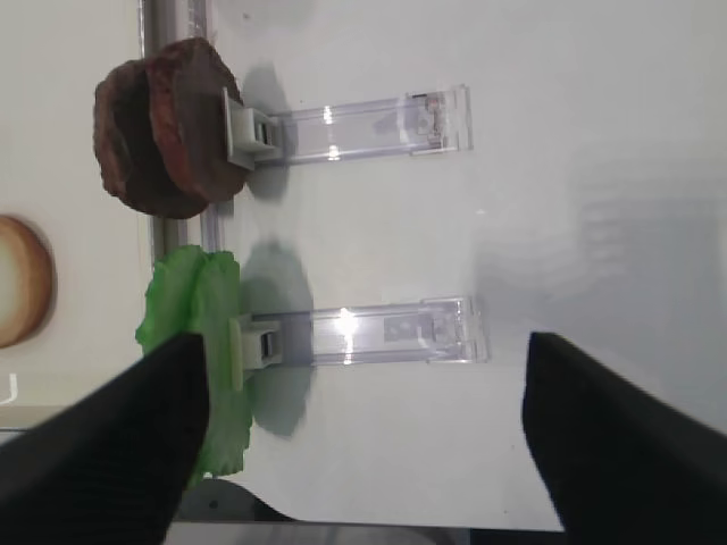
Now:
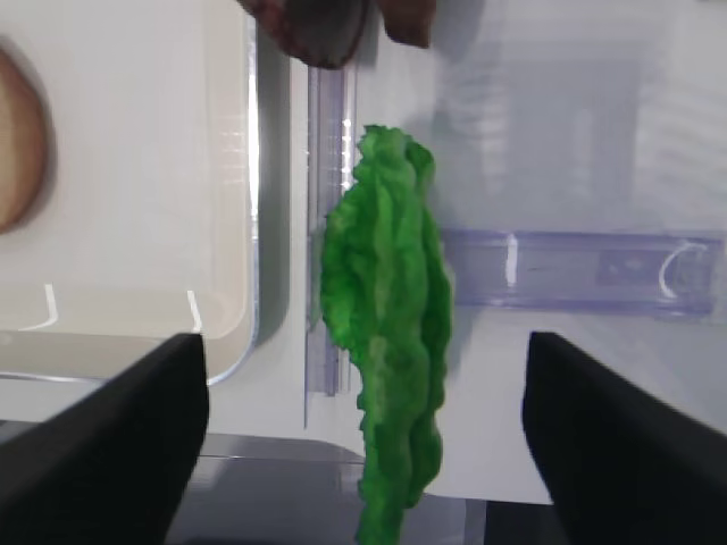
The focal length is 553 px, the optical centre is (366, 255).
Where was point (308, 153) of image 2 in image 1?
hidden
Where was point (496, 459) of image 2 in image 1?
[340, 485]
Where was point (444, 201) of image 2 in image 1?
[281, 294]
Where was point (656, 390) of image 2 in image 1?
[441, 419]
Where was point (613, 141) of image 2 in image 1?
[378, 246]
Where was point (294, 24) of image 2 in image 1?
[136, 199]
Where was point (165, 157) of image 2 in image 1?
[116, 283]
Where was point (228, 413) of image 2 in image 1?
hidden
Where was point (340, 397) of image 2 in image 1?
hidden
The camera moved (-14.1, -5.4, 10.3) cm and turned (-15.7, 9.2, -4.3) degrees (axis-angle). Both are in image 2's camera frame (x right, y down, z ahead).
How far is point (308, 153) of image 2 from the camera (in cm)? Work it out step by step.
In image 1: hidden, so can't triangulate
Depth by eye: about 23.1 cm
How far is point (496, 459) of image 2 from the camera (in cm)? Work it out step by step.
In image 1: (340, 485)
Lens distortion: small
Corrected for the turn = (340, 485) rotated by (15.7, -9.2, 4.3) degrees = (243, 319)
Parallax in x = 243 - 496 = -253 px
Pixels from centre = 243 - 366 = -123 px
Depth = (focal length * move right - pixels from centre * move ahead) / parallax = (553 * (-14.1) - (-123) * 10.3) / (-253) = (-7797.3 - (-1266.9)) / (-253) = -6530.4 / (-253) = 25.8 cm
